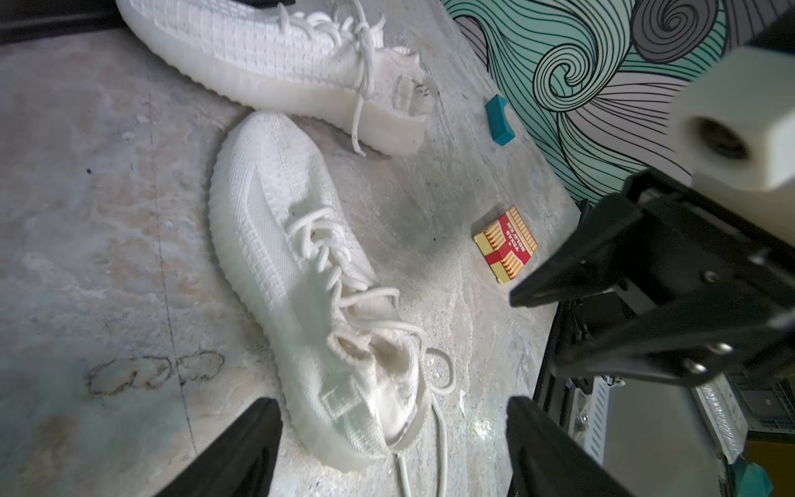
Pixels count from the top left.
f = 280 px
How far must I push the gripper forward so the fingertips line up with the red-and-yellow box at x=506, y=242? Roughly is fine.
10 in along the approach axis.
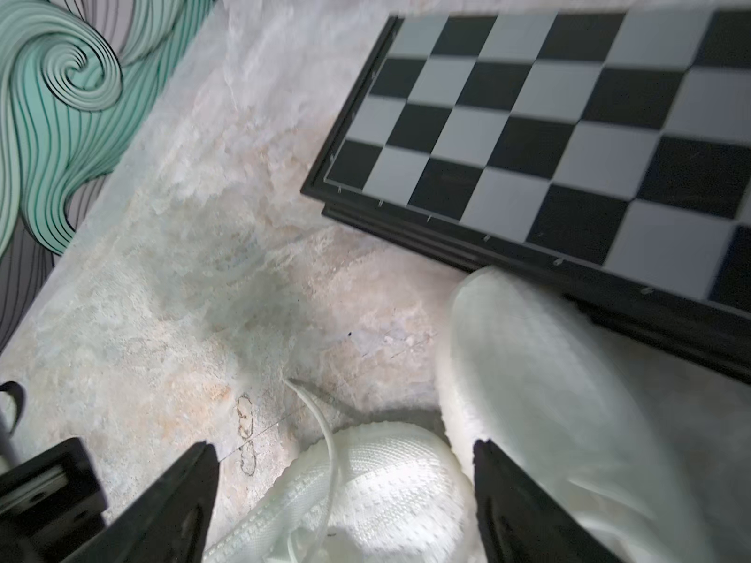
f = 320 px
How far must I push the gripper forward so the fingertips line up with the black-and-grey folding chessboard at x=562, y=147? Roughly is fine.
5 in along the approach axis.
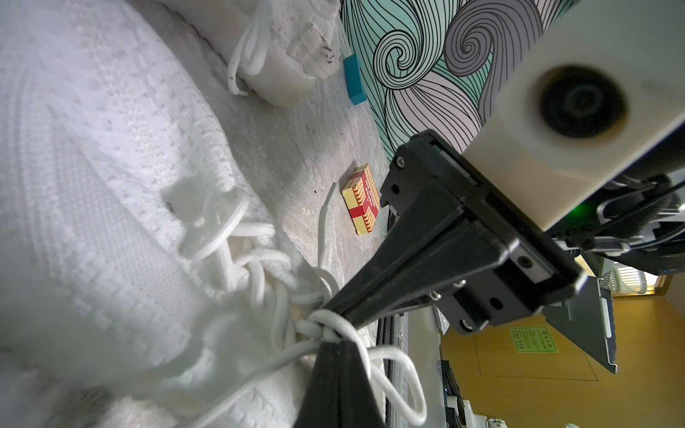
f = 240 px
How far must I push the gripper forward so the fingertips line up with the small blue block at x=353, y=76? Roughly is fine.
17 in along the approach axis.
